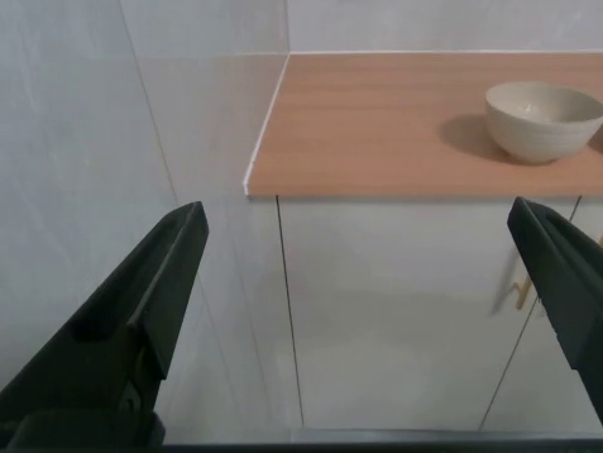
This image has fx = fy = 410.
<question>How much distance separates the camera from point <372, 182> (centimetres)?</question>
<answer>48.9 centimetres</answer>
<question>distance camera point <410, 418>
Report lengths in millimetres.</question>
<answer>785 millimetres</answer>
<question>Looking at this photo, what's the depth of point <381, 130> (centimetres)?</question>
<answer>60.5 centimetres</answer>
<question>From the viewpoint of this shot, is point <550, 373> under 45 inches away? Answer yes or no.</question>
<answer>yes</answer>
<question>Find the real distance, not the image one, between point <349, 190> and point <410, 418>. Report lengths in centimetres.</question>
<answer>54.3 centimetres</answer>
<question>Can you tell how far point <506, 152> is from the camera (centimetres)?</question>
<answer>53.6 centimetres</answer>
